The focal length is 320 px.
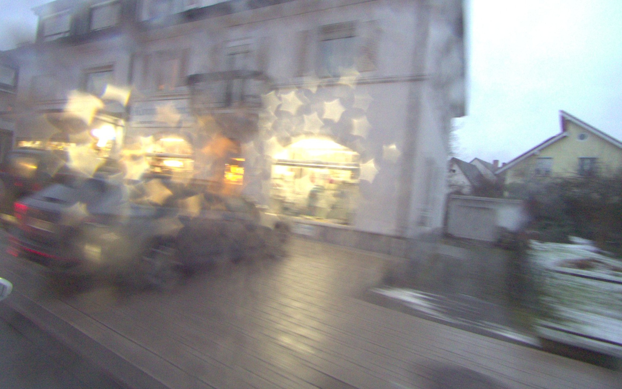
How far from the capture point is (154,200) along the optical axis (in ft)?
13.9

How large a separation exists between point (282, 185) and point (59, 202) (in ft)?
24.9

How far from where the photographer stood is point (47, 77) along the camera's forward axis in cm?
1698

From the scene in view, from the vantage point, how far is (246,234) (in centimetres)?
582

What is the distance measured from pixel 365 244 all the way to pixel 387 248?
24.4 inches

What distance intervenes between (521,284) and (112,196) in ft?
27.5

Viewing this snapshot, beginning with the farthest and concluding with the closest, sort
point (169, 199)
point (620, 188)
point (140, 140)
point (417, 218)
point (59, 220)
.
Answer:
point (620, 188), point (140, 140), point (417, 218), point (169, 199), point (59, 220)

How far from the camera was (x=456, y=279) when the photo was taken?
31.1 ft

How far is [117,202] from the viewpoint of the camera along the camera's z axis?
3.80 meters

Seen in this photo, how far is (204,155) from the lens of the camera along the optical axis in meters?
11.7

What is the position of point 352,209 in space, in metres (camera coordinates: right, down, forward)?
(1.30, 0.20, 10.42)

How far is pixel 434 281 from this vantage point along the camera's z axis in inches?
352

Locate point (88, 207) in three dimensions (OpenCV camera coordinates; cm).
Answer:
(-249, 4, 354)

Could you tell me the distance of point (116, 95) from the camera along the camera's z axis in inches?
557

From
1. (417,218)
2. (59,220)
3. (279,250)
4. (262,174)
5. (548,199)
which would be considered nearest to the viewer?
(59,220)

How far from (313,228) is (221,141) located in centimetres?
473

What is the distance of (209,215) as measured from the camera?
496 cm

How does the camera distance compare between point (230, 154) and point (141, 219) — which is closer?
point (141, 219)

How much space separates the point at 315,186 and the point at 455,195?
1465 cm

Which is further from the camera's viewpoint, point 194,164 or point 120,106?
point 120,106

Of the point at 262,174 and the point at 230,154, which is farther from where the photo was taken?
the point at 230,154

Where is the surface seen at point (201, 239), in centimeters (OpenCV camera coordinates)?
(-165, 51, 476)

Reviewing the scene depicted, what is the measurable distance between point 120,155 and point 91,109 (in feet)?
6.60
